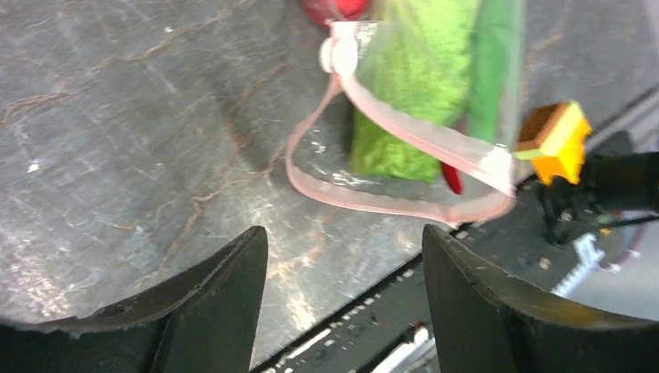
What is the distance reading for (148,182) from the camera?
0.747 feet

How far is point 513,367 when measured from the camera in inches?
2.59

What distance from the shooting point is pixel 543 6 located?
1.358 feet

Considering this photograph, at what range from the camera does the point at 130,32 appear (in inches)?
8.96

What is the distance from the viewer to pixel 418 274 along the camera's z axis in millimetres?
313

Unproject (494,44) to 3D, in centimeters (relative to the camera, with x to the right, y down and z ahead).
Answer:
(10.9, -9.3, 24.9)

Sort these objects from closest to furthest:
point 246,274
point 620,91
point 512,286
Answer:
1. point 512,286
2. point 246,274
3. point 620,91

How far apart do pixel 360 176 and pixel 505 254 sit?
174 mm

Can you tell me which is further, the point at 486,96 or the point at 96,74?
the point at 486,96

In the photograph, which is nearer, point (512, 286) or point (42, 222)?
point (512, 286)

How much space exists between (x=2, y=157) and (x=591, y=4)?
23.21 inches

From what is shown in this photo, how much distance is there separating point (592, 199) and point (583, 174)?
0.029 meters

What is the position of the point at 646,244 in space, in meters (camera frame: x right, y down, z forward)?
(0.417, 0.076, 0.486)

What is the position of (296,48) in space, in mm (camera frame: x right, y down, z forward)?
(-23, -97, 275)

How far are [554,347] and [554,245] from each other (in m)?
0.396

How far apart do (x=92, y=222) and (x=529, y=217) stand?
36.8 cm

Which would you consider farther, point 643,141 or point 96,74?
point 643,141

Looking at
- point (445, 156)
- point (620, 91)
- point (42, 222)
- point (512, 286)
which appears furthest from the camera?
point (620, 91)

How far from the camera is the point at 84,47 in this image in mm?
217

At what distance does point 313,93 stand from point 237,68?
5.4 cm

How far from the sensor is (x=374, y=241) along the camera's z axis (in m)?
0.296

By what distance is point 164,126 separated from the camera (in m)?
0.233

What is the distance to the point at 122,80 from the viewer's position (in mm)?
224
